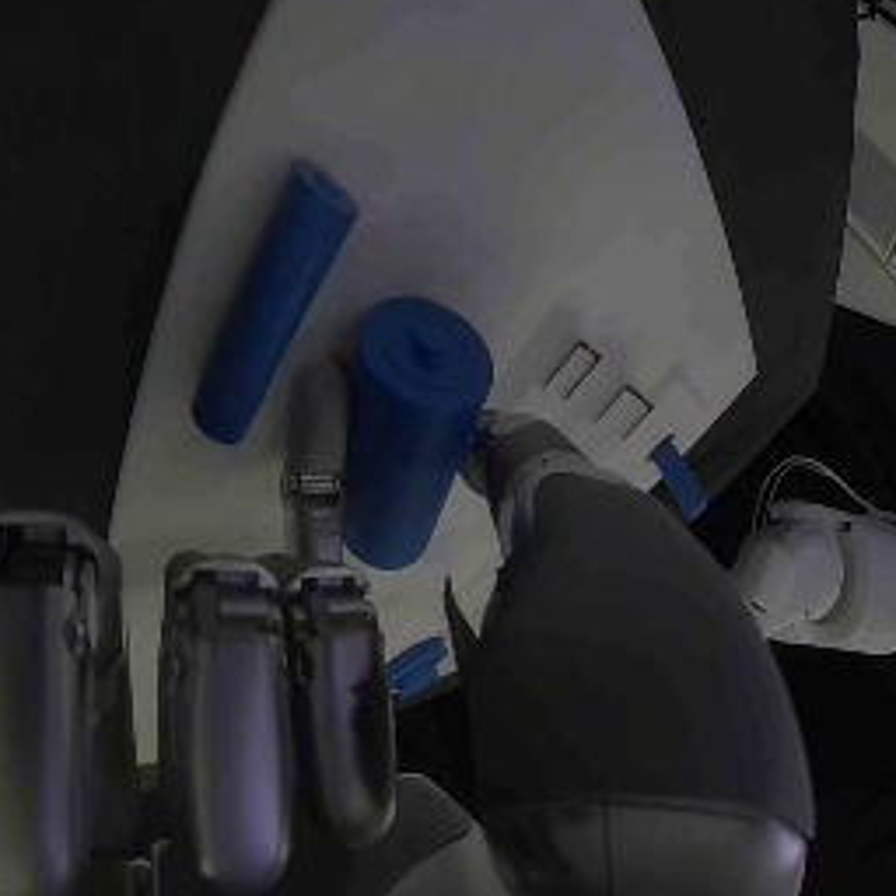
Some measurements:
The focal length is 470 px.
Between the longer blue peg at (271, 299) and the stubby blue cylinder at (411, 425), the more distant from the lens is the stubby blue cylinder.
The breadth of the longer blue peg at (271, 299) is about 1.2 cm.
The stubby blue cylinder at (411, 425) and the longer blue peg at (271, 299) sit about 3.8 cm from each other.
The estimate for the length of the longer blue peg at (271, 299) is 4.8 cm.
